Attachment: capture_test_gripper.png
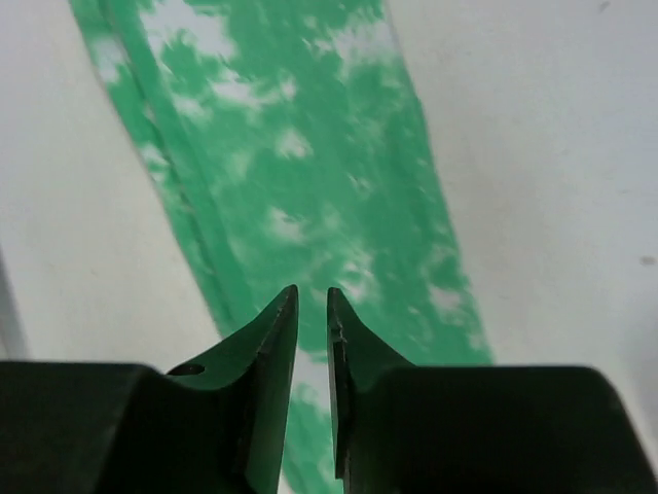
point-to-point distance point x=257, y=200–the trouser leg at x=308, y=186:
41 millimeters
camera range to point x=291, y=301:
131 millimeters
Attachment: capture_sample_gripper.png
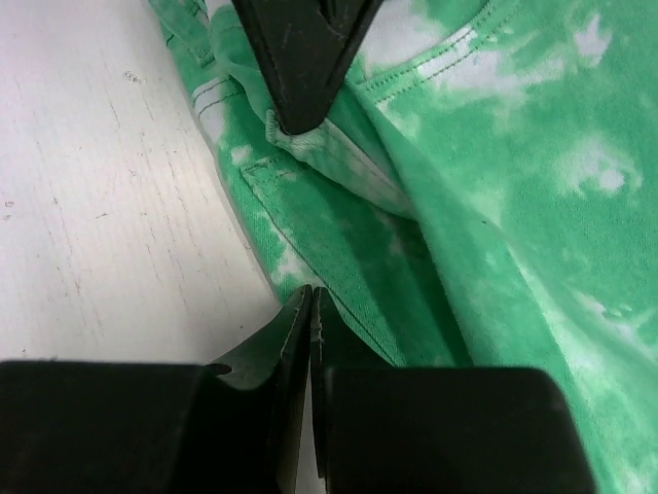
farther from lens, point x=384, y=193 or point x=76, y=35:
Point x=76, y=35
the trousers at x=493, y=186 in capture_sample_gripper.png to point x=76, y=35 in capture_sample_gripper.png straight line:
189 millimeters
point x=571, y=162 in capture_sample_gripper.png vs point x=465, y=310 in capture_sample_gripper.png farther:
Point x=571, y=162 in capture_sample_gripper.png
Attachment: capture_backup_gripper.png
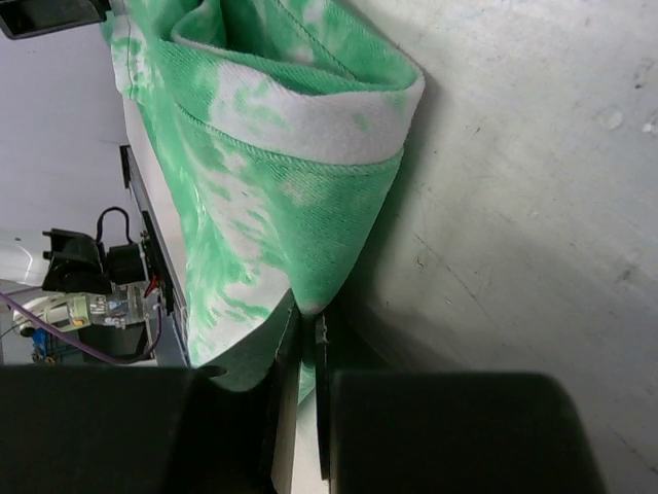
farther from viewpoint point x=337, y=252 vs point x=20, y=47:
Point x=20, y=47
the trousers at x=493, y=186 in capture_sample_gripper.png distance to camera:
155 millimeters
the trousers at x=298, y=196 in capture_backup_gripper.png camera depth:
91 millimeters
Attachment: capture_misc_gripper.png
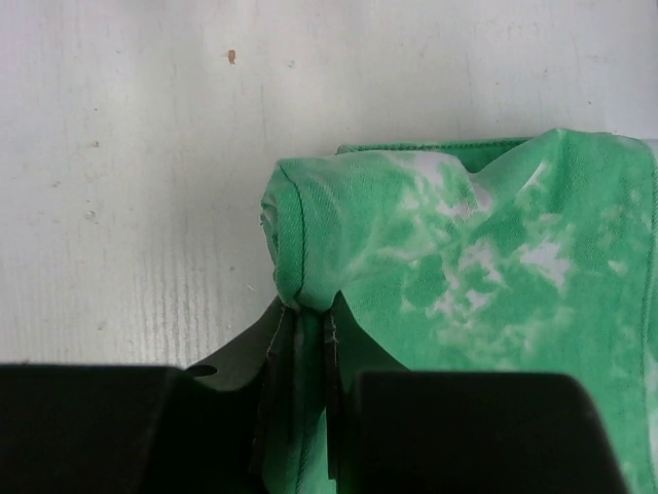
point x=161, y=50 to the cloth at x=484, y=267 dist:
187 millimeters
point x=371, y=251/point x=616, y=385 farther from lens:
Point x=616, y=385
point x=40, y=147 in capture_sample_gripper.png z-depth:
158 millimeters
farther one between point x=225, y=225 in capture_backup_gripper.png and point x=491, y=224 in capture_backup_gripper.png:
Point x=225, y=225 in capture_backup_gripper.png
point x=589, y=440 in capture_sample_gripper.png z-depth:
130 millimeters
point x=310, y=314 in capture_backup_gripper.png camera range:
116 millimeters
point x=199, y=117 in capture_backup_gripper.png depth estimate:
99 millimeters
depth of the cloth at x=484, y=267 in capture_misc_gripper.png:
186 millimeters
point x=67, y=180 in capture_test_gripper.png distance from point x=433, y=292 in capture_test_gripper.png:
307 millimeters
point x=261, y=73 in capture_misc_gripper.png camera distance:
201 millimeters
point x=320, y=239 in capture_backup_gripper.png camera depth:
99 millimeters
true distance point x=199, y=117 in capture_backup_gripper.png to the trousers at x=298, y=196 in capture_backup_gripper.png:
33 millimeters
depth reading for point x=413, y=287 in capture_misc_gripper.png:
182 millimeters
